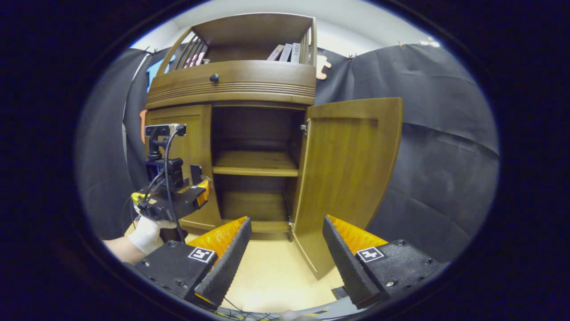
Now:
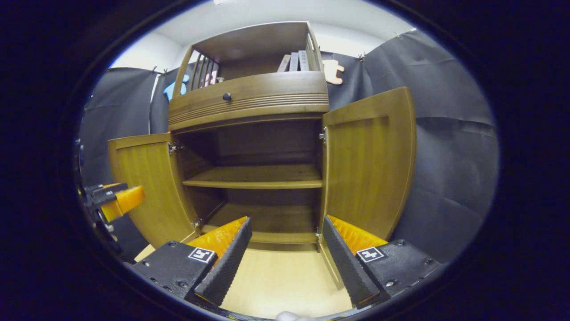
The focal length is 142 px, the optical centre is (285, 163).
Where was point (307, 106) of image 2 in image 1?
[293, 97]
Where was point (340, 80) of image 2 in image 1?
[324, 76]
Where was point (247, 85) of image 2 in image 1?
[236, 69]
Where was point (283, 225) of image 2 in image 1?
[254, 213]
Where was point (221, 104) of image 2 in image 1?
[206, 85]
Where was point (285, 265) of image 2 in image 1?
[259, 254]
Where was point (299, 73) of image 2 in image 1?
[291, 64]
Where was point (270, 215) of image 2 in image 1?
[241, 203]
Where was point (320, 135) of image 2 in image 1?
[302, 126]
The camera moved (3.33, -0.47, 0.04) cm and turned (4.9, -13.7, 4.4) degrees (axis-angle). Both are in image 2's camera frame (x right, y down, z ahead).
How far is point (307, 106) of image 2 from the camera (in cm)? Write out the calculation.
Same point in image 1: (293, 97)
Lens distortion: too large to triangulate
Depth by eye ≈ 34.2 cm
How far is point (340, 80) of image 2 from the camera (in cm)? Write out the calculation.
Same point in image 1: (324, 76)
Lens distortion: too large to triangulate
Depth by eye ≈ 80.2 cm
